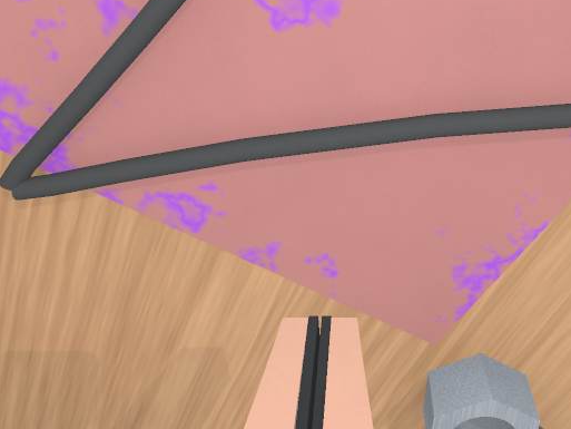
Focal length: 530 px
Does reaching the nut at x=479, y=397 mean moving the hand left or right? right
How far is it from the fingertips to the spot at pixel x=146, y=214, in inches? 4 inches
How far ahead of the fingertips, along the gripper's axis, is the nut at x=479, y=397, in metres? 0.05 metres
